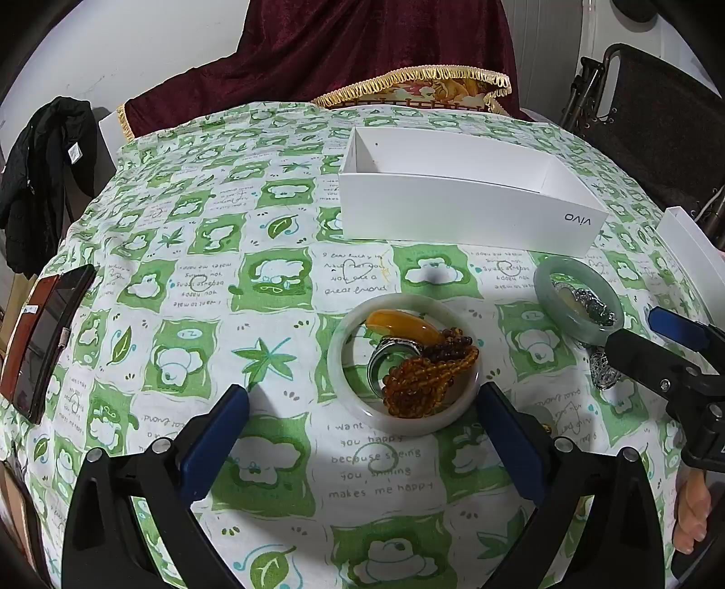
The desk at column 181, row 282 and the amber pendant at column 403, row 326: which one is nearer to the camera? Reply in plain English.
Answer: I'd say the amber pendant.
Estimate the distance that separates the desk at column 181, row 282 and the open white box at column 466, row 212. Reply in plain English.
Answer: I get 17.9 cm.
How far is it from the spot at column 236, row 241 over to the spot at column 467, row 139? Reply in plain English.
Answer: About 20.2 cm.
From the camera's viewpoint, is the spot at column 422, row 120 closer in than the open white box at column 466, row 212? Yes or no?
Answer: no
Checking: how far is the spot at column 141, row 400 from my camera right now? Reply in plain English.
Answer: That's 10.2 cm.
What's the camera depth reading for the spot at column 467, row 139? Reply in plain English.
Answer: Depth: 19.4 cm.
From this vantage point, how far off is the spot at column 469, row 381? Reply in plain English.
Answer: Its depth is about 10.9 cm.
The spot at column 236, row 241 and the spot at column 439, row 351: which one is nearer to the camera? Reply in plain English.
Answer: It's the spot at column 439, row 351.
